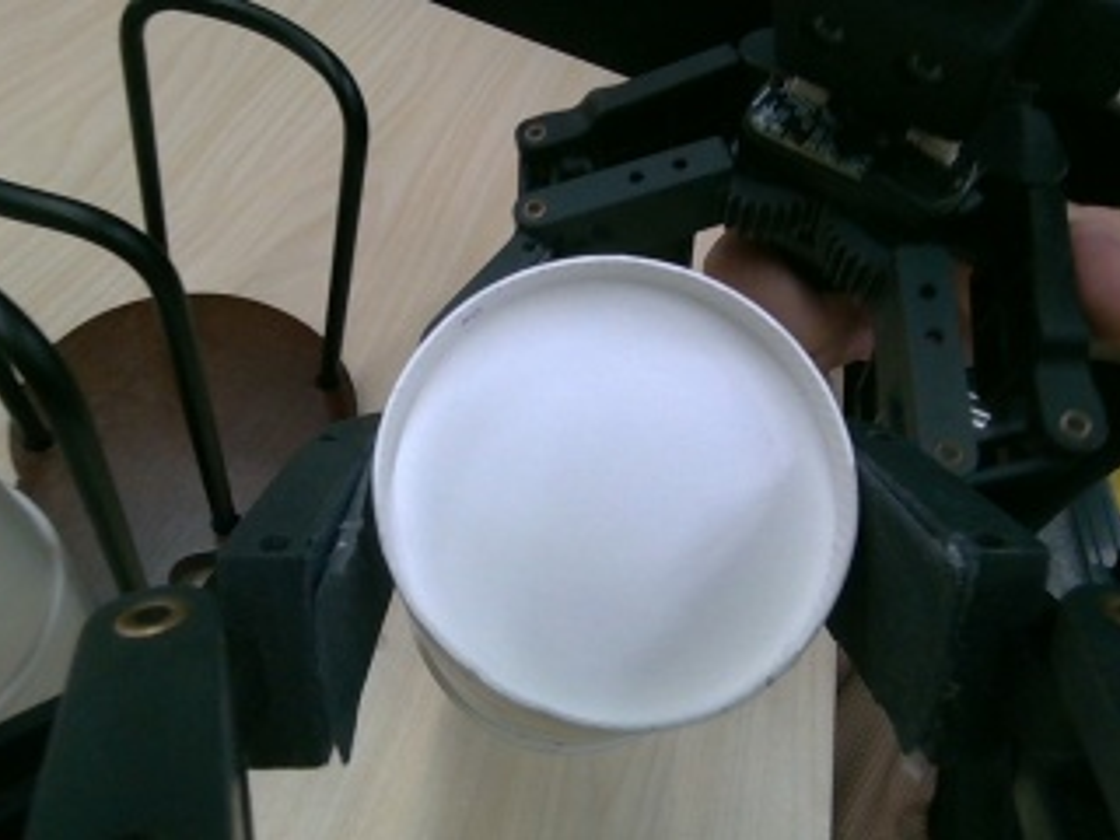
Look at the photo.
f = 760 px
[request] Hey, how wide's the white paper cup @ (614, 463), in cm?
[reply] 5.1
